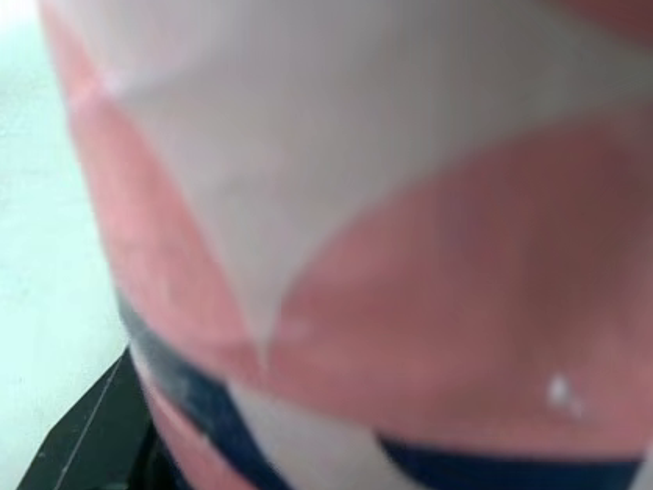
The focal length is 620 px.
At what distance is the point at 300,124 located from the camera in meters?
0.079

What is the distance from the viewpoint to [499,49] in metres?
0.066

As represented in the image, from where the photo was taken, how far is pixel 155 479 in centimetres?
7.2

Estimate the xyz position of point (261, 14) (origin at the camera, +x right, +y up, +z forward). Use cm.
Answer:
(-0.7, 2.6, 7.0)

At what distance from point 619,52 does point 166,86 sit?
64 mm

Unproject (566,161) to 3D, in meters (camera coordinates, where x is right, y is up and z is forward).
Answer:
(0.035, 0.012, 0.087)

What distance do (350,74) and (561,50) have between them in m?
0.026

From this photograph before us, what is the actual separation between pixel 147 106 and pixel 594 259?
0.072 meters

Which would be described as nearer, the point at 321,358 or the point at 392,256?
the point at 321,358

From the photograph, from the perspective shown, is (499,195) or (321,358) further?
(499,195)

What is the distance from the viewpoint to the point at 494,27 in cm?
6.5

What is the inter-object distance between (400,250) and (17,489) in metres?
0.060

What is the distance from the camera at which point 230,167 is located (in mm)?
93

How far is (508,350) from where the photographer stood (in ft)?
0.285

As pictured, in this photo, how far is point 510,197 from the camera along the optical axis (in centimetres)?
8.8

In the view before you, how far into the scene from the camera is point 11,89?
0.532 ft

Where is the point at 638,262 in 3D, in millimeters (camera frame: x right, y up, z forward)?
(54, -3, 101)

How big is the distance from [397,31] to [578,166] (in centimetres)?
4.5

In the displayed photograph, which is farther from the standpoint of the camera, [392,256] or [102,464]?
[392,256]

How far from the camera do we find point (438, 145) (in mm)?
71
